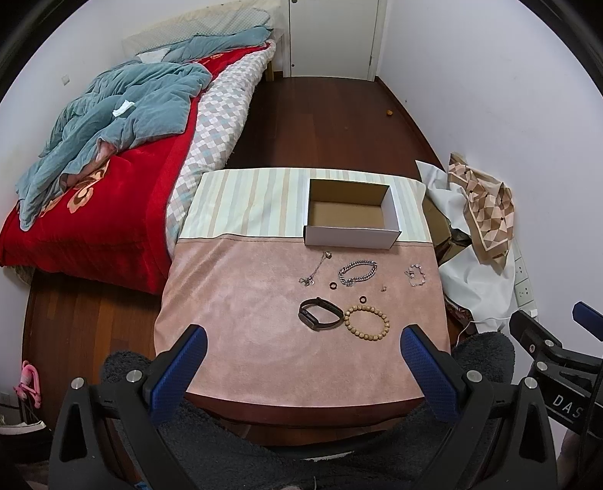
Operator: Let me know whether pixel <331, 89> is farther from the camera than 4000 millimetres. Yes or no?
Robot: no
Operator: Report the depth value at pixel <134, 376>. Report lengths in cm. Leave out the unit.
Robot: 5.9
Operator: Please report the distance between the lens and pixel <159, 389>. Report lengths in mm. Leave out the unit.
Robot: 59
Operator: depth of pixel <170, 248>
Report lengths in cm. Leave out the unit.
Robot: 47.5
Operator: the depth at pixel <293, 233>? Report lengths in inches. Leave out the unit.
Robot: 18.7
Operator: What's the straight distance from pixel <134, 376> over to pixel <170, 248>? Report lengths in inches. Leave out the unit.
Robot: 18.9
